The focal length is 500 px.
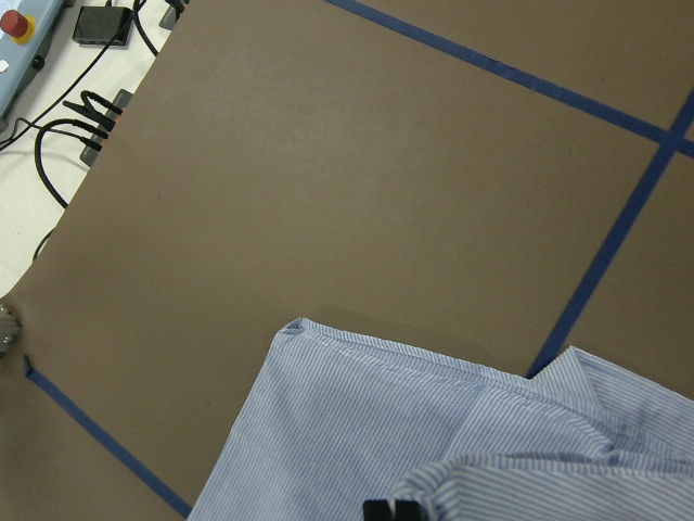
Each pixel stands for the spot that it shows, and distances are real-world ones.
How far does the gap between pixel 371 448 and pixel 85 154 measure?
17.81 inches

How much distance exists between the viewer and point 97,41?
59.8 centimetres

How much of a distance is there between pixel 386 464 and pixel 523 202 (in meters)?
0.199

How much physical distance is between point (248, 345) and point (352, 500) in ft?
0.432

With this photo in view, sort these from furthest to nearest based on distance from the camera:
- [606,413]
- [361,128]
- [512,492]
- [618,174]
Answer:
[361,128]
[618,174]
[606,413]
[512,492]

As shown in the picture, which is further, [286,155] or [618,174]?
[286,155]

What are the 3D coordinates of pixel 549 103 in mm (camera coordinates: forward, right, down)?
(351, 141, -109)

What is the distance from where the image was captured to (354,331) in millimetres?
360

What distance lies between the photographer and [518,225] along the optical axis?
1.124ft

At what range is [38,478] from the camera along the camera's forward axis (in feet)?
1.343

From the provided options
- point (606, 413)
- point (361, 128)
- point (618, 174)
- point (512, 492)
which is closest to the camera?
point (512, 492)

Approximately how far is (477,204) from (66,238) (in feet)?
1.152

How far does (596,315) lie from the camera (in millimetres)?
320

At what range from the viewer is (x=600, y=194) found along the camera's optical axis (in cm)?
33.2

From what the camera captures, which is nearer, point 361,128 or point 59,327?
point 361,128

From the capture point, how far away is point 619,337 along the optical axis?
0.315 metres

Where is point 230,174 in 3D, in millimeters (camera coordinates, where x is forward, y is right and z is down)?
(409, -96, -69)

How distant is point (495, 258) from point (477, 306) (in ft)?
0.114

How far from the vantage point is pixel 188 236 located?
1.345 feet

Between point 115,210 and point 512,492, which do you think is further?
point 115,210

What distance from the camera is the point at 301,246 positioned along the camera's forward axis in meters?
0.381

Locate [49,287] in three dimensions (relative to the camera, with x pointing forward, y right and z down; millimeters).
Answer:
(438, -261, 25)

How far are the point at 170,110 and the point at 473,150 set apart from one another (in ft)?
0.854
